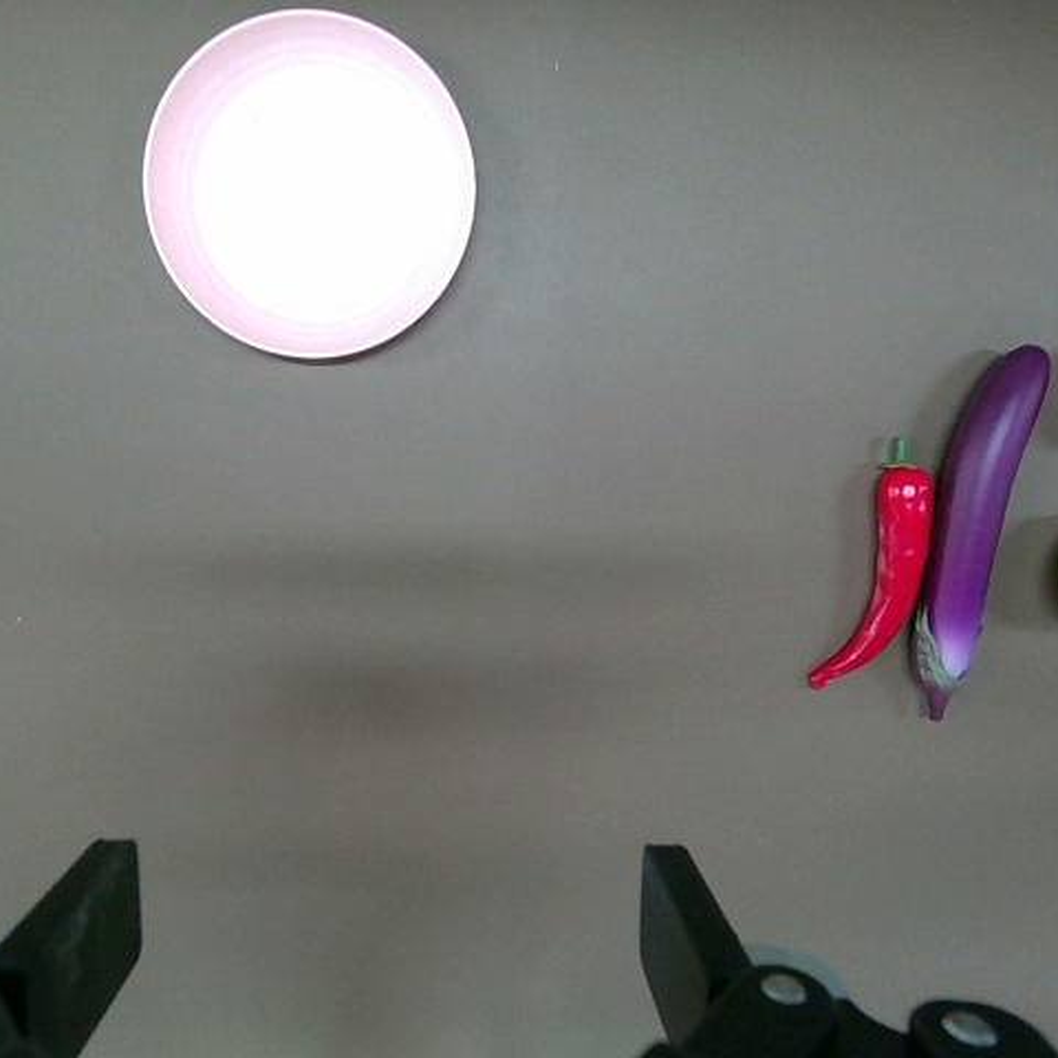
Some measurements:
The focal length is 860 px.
(1) Within the frame, could more equal-width items be lined up side by side to the right of the red chili seen at [904, 486] than to its left?
Solution: no
(2) In a top-bottom mirrored copy of this photo, which side shows the purple eggplant, right or left?
Solution: right
